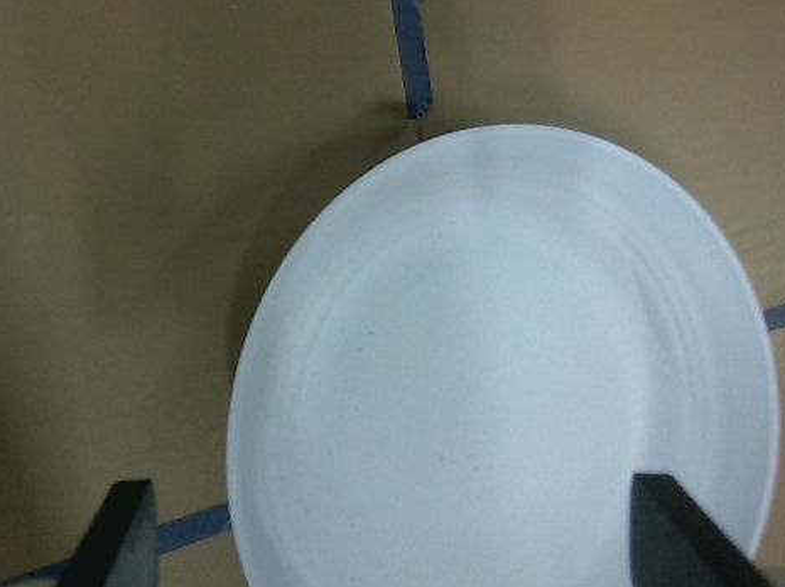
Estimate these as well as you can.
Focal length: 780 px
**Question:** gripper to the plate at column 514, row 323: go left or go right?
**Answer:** right

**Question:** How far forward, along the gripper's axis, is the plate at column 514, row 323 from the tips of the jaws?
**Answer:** 123 mm

